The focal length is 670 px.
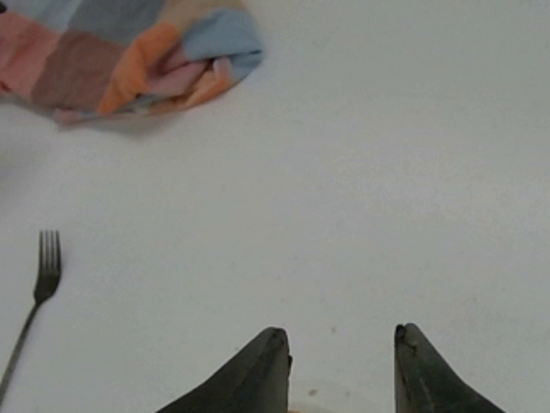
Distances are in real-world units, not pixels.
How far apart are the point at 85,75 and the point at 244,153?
8.16 inches

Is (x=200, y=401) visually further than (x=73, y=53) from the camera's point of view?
No

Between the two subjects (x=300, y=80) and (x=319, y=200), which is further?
(x=300, y=80)

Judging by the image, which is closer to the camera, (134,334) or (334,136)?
(134,334)

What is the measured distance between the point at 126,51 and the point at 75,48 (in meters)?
0.066

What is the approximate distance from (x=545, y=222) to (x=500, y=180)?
5.1cm

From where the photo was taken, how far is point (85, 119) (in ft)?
2.313

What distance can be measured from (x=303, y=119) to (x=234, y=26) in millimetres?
123

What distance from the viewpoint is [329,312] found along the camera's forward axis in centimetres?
47.5

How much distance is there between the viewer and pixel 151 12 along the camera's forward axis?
71.1 centimetres

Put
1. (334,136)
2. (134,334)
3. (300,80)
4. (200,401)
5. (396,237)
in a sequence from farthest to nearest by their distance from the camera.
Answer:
(300,80)
(334,136)
(134,334)
(396,237)
(200,401)

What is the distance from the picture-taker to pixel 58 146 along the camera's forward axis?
2.285 ft

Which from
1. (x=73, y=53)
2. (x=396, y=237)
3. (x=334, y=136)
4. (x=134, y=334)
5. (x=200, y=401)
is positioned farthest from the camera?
(x=73, y=53)

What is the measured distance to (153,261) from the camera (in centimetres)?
56.3

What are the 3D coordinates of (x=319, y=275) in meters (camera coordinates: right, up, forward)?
(0.033, -0.051, 0.497)

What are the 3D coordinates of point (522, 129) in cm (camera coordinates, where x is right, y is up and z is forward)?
(19.2, 6.0, 50.5)

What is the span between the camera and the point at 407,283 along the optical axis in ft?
1.525

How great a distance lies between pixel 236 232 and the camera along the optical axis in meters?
0.549

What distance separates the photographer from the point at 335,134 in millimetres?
572

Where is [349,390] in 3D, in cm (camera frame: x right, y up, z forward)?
(4.9, -12.2, 43.5)

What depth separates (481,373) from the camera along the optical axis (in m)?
0.408

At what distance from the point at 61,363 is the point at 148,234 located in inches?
4.86

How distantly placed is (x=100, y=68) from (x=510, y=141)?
1.337 ft
